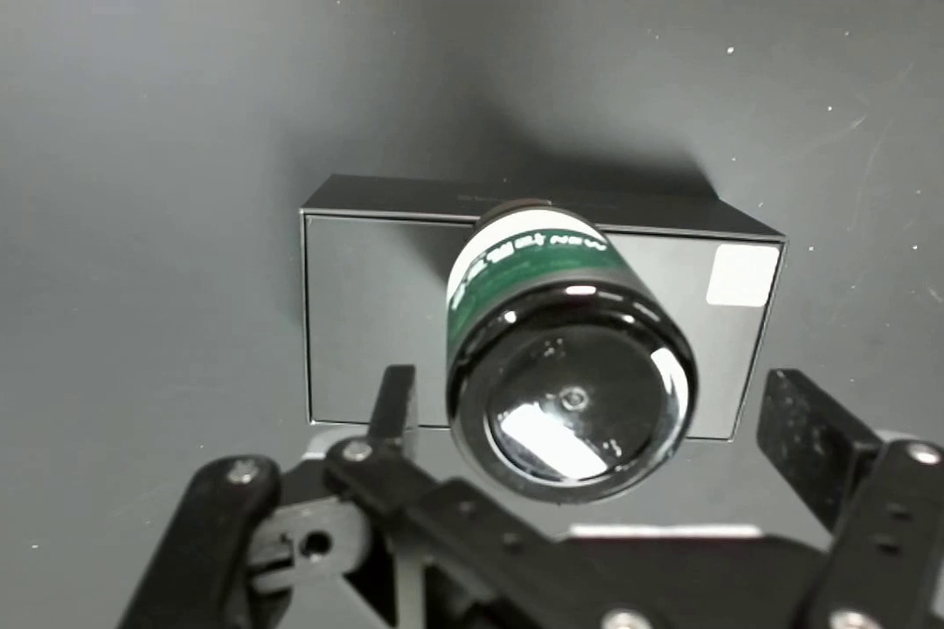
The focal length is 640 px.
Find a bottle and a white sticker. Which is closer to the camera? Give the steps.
Bottle: at (572, 387), depth ≈ 15.0 cm
White sticker: at (743, 272), depth ≈ 26.7 cm
Comparison: 15.0 < 26.7
Answer: bottle
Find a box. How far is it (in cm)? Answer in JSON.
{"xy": [385, 225], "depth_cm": 25.5}
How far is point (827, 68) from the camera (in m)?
0.309
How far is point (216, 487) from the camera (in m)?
0.102
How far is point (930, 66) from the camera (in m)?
0.310
